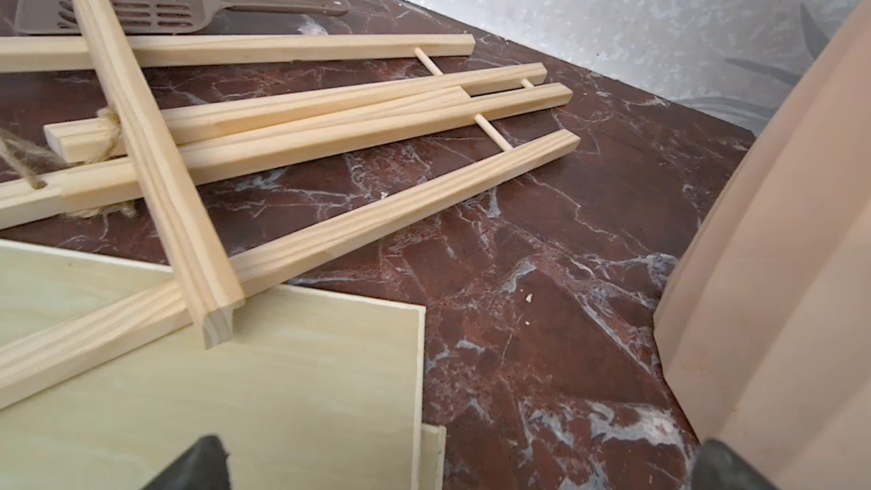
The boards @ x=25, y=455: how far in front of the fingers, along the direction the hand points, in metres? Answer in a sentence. Looking down the gripper's axis, the fingertips are behind the boards @ x=25, y=455 by 0.034 m.
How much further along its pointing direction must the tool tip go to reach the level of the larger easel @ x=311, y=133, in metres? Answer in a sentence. The approach depth from the fingertips to the larger easel @ x=311, y=133 is about 0.189 m.
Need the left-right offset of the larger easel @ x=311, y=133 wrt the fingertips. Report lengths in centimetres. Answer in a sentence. With respect to the gripper tips, the lateral displacement of the larger easel @ x=311, y=133 is 8.5 cm to the left.
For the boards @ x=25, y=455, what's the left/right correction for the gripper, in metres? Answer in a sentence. Laterally, the boards @ x=25, y=455 lies away from the gripper tips by 0.139 m to the left.
